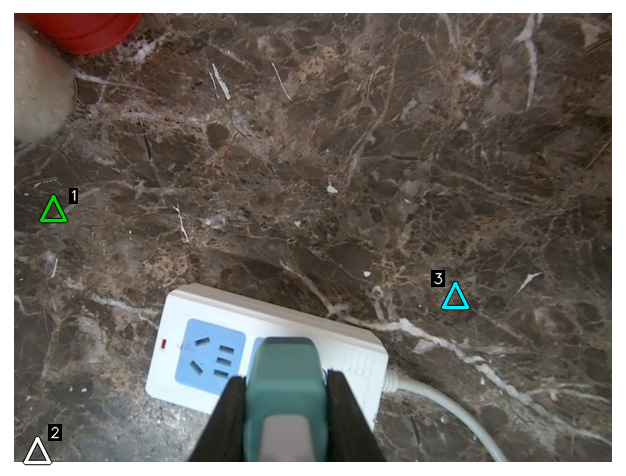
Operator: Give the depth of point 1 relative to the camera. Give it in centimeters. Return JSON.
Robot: {"value_cm": 17.7}
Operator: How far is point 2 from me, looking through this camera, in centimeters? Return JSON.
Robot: {"value_cm": 17.3}
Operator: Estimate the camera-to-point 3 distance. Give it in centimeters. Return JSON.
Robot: {"value_cm": 19.1}
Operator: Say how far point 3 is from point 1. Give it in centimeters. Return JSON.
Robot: {"value_cm": 28.0}
